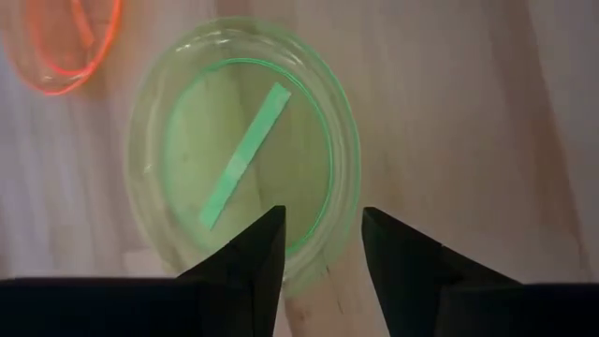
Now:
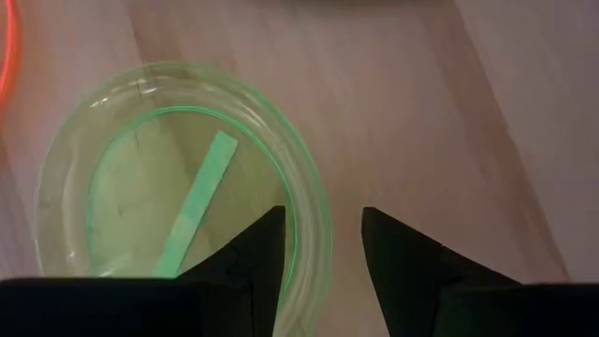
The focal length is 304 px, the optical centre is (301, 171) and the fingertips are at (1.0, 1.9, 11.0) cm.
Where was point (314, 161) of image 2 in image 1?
[353, 115]
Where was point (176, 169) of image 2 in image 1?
[235, 115]
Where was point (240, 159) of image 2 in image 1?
[290, 108]
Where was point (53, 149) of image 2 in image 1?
[144, 87]
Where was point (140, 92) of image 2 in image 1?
[215, 42]
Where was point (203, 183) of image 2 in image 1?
[257, 128]
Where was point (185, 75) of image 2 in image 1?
[253, 30]
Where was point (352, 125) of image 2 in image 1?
[392, 86]
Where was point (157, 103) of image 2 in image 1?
[227, 54]
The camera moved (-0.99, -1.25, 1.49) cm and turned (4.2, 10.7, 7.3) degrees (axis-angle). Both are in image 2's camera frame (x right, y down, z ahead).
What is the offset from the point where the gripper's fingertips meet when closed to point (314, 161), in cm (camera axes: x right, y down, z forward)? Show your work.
Same point in image 1: (353, 115)
Lens distortion: small
With the camera's turn undone = (353, 115) rotated by (-4.2, -10.7, -7.3) degrees = (290, 136)
Shift in y = 136 - 161 = -25 px
Pixels from centre = 136 - 171 = -35 px
Depth = (focal length * move down - pixels from centre * move ahead) / shift = (304 * (-1.25) - (-35) * 1.49) / (-25) = (-380 - (-52.15)) / (-25) = -327.85 / (-25) = 13.1 cm
Right of the camera = (x - centre x) * depth / focal length = (314 - 301) * 13.1 / 304 = 0.6 cm
Down from the camera = (y - centre y) * depth / focal length = (161 - 171) * 13.1 / 304 = -0.4 cm
Offset = (right, down, depth) - fingertips = (0.6, -0.4, 13.1) - (1.0, 1.9, 11.0) = (-0.4, -2.3, 2.1) cm
If I closed now, would that point be between the fingertips? no
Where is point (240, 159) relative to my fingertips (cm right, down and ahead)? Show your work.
Same point in image 1: (290, 108)
Lens distortion: small
With the camera's turn undone = (290, 108) rotated by (-4.2, -10.7, -7.3) degrees = (226, 135)
Shift in y = 135 - 159 = -24 px
Pixels from centre = 135 - 171 = -36 px
Depth = (focal length * move down - pixels from centre * move ahead) / shift = (304 * (-1.25) - (-36) * 1.49) / (-24) = (-380 - (-53.64)) / (-24) = -326.36 / (-24) = 13.6 cm
Right of the camera = (x - centre x) * depth / focal length = (240 - 301) * 13.6 / 304 = -2.7 cm
Down from the camera = (y - centre y) * depth / focal length = (159 - 171) * 13.6 / 304 = -0.5 cm
Offset = (right, down, depth) - fingertips = (-2.7, -0.5, 13.6) - (1.0, 1.9, 11.0) = (-3.7, -2.4, 2.6) cm
If I closed now, would that point be between the fingertips? no
